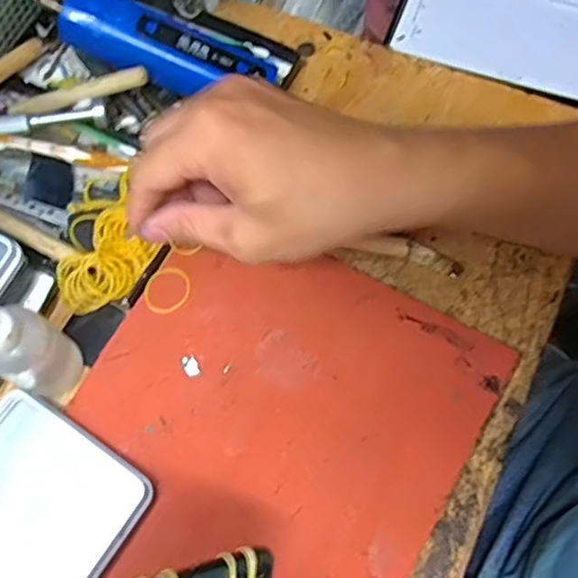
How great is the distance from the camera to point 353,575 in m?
0.319

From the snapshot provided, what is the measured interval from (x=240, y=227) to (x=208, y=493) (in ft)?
0.478

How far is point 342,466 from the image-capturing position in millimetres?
340

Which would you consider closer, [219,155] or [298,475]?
[219,155]

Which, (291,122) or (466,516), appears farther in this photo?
(466,516)

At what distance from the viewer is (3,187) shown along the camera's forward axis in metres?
0.396

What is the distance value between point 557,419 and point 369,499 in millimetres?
236

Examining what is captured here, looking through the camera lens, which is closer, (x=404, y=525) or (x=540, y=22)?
(x=404, y=525)

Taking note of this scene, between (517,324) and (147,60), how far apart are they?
266 millimetres

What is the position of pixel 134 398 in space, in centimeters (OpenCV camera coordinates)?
(-8.8, 6.2, 35.3)

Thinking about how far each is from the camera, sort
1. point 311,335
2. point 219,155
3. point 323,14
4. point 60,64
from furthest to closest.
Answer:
point 323,14 > point 60,64 > point 311,335 > point 219,155

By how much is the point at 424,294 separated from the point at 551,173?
111mm

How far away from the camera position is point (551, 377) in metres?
0.541

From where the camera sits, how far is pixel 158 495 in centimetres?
33.1

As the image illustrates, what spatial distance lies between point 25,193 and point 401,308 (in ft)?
0.797

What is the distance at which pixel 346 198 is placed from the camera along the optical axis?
0.271 meters

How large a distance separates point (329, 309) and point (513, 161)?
0.430 ft

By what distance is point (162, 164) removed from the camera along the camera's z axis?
280 mm

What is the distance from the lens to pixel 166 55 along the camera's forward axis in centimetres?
37.4

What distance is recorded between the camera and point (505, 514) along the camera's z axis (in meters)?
0.466

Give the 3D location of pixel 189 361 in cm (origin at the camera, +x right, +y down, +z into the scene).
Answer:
(-5.7, 4.2, 36.0)

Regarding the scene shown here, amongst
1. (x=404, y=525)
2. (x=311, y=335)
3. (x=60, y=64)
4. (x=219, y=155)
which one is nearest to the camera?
(x=219, y=155)

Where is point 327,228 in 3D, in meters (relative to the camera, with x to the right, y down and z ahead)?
(0.016, -0.026, 0.275)
